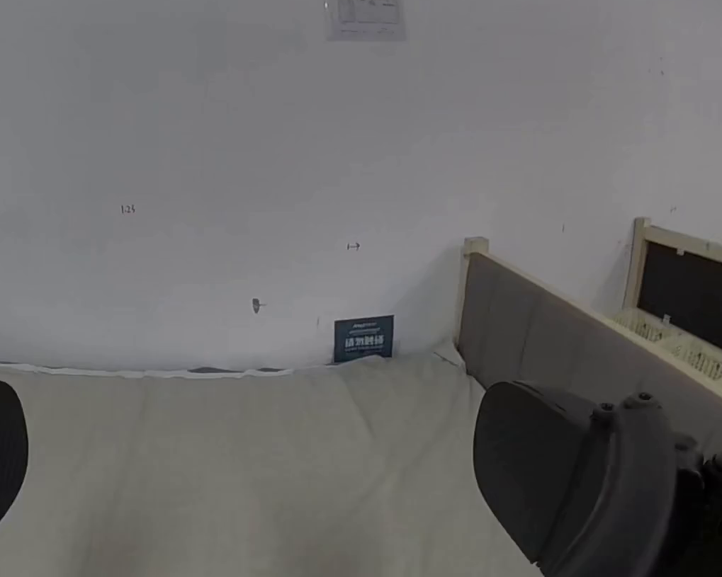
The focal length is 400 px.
Query: What's the depth of pixel (371, 230) in this frame? I need it in centimeters.
Result: 110.8 cm
Query: What is the Euclidean distance between pixel (474, 503) and pixel (369, 359)? I need it in centimeters.
Result: 58.8 cm
Query: Guess how far pixel (235, 280) is from the lens. I need it in centimeters.
Result: 105.6 cm
